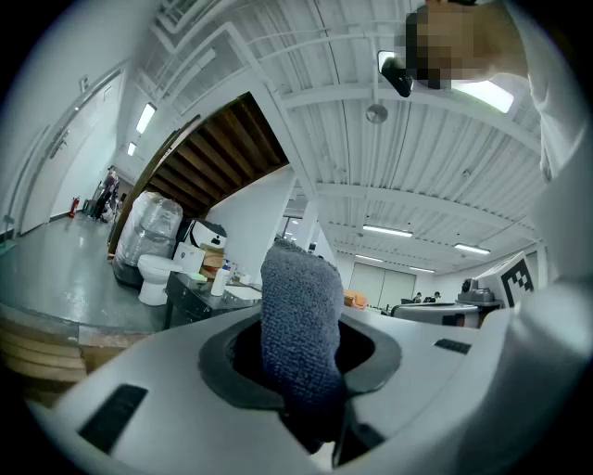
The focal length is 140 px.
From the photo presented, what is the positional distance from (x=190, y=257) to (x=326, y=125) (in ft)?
7.347

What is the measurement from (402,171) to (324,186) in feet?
4.445

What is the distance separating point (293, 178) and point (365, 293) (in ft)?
14.651

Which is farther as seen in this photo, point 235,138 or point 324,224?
point 324,224

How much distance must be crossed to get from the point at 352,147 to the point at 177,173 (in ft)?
8.898

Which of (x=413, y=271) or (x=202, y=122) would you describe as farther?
(x=413, y=271)

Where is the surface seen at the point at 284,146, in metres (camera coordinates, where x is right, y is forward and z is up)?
(-0.155, 1.705, 1.227)

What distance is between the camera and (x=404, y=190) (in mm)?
1989

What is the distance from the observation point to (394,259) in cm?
442.4

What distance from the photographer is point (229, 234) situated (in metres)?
2.164

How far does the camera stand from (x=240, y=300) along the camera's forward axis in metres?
0.738

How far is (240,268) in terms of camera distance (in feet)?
6.193

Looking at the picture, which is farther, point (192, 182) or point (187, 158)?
point (192, 182)

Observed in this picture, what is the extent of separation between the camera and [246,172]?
6.910 feet

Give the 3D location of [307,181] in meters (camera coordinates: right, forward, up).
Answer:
(0.186, 2.312, 0.948)

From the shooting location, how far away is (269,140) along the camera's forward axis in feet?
5.824

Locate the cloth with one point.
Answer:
(301, 319)

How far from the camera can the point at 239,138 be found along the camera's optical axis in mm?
1598
